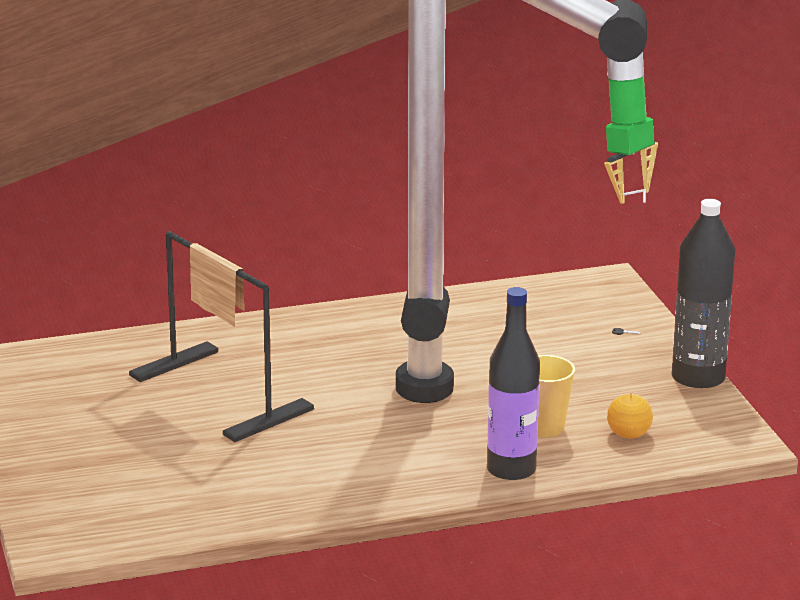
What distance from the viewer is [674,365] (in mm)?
3848

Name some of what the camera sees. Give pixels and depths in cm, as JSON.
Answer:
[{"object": "bottle", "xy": [703, 301], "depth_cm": 375.9}]

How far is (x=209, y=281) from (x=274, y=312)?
0.359 meters

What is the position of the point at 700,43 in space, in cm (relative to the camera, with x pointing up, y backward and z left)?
(79.0, -726.2, -92.6)

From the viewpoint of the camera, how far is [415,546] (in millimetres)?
4735

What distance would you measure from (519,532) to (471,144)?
1.987 meters

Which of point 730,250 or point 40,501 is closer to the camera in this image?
point 40,501

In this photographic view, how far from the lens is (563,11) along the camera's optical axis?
3503 millimetres

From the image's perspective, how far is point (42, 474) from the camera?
3.579 meters

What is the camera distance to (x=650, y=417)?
3.663 meters

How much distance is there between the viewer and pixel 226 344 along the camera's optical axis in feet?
12.976

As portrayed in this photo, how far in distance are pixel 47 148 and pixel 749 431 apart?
122.39 inches

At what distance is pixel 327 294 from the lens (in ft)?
18.790

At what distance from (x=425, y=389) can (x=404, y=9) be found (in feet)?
12.135

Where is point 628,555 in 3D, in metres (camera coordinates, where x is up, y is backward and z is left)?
(-0.511, -4.710, -0.457)

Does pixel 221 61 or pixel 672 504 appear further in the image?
pixel 221 61

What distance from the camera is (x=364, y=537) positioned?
11.375ft

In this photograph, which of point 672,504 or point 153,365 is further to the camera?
point 672,504
